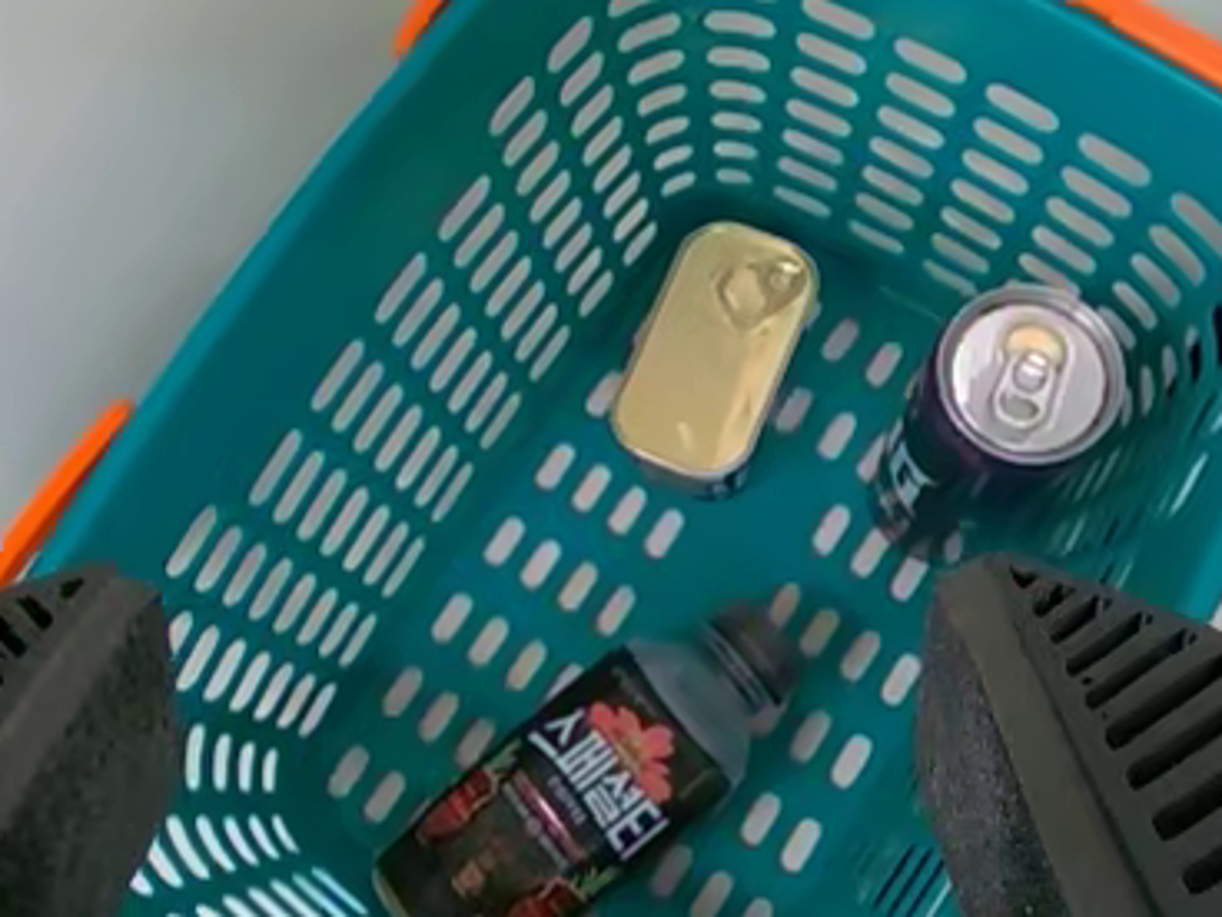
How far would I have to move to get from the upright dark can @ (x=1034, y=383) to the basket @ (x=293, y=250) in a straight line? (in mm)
213mm
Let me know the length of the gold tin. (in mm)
104mm
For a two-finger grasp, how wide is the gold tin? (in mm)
56mm
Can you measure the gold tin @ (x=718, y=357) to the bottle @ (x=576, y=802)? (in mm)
172mm
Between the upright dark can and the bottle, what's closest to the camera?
The upright dark can
